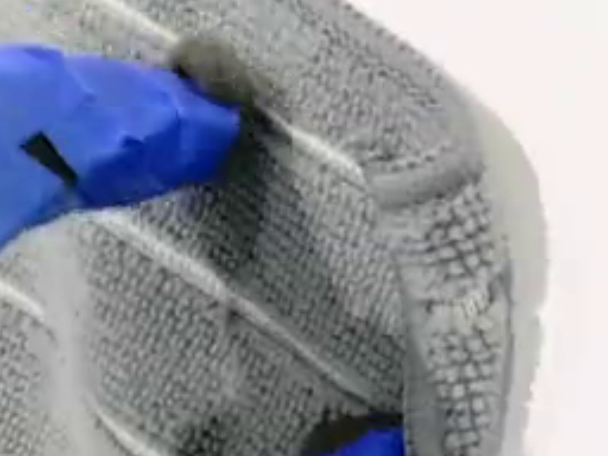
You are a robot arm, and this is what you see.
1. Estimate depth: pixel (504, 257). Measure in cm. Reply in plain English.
Relative to the camera, pixel (504, 257) sits at a depth of 10.7 centimetres.
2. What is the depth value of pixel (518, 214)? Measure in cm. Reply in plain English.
Pixel (518, 214) is at a depth of 10.6 centimetres.
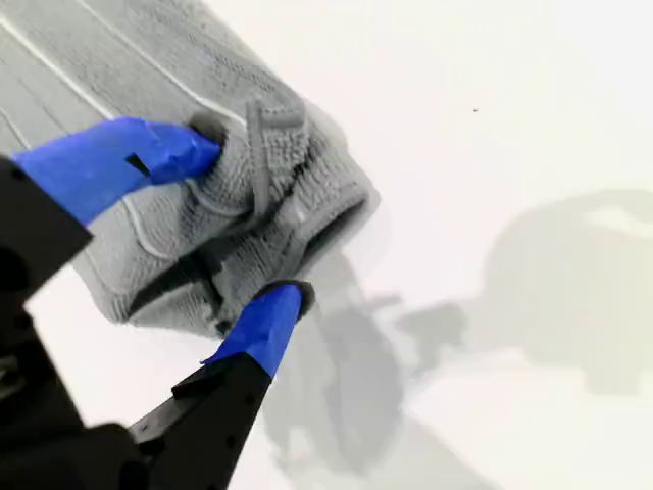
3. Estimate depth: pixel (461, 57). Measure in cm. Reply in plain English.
Relative to the camera, pixel (461, 57) sits at a depth of 12.7 centimetres.
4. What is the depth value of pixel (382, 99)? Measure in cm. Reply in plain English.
Pixel (382, 99) is at a depth of 14.0 centimetres.
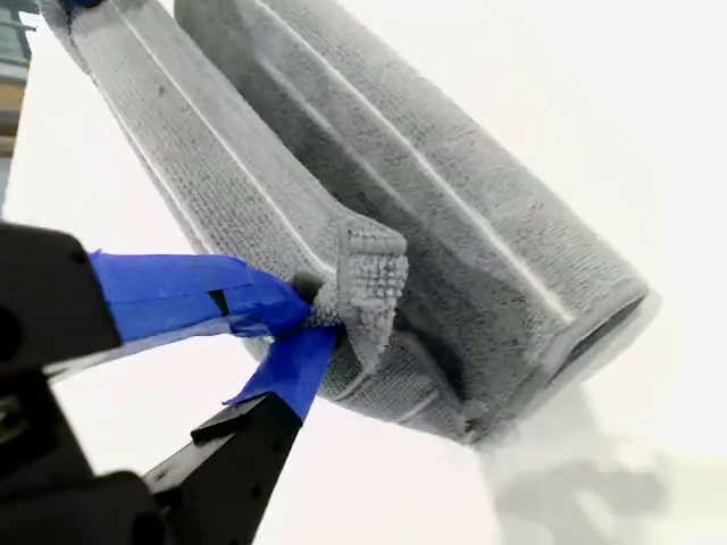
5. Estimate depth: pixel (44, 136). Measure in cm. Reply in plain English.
Relative to the camera, pixel (44, 136) sits at a depth of 56.2 centimetres.
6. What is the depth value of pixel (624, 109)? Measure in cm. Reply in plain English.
Pixel (624, 109) is at a depth of 15.8 centimetres.
